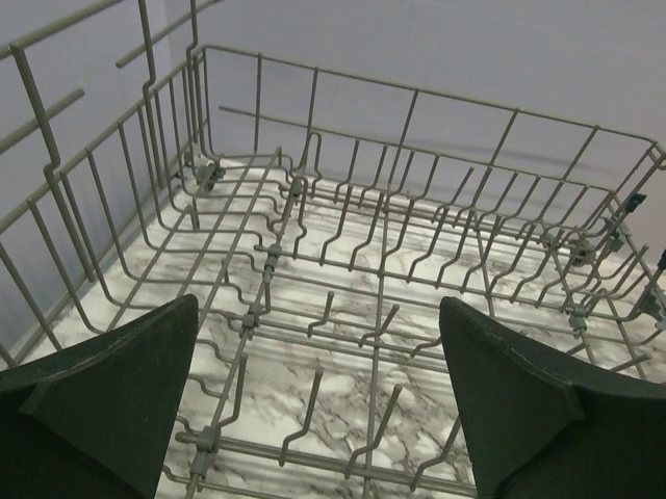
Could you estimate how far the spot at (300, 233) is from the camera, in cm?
48.3 centimeters.
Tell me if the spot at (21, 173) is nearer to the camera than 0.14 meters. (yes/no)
No
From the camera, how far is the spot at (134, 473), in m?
The spot at (134, 473) sits about 0.103 meters away.
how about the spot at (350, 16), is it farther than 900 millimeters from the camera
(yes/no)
No
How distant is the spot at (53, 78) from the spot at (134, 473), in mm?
362 millimeters
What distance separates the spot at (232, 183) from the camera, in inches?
It's 21.1 inches away.
